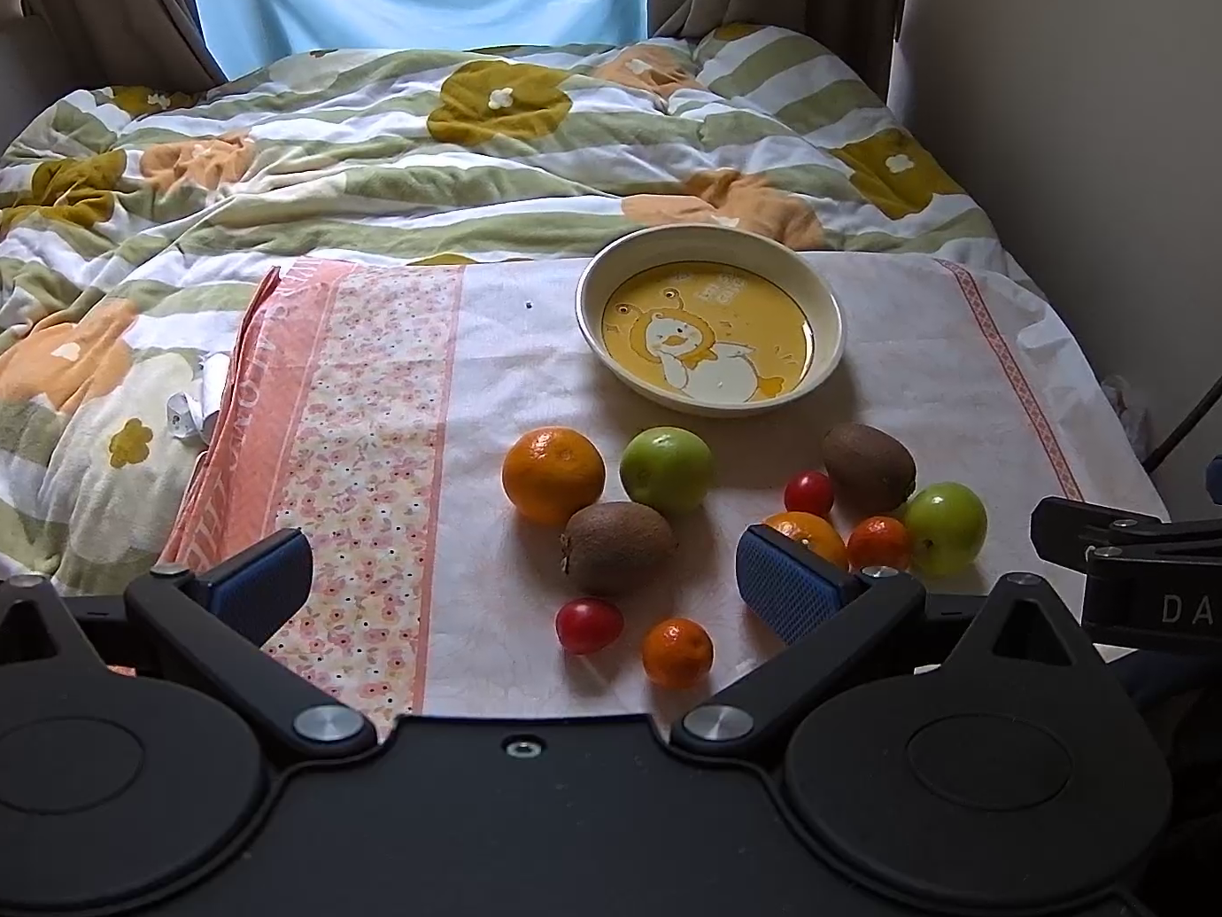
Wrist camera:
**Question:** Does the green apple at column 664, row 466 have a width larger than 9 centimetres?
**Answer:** nope

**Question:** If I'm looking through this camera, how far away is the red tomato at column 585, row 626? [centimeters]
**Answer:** 32.8 centimetres

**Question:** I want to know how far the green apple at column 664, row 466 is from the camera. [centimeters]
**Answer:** 36.5 centimetres

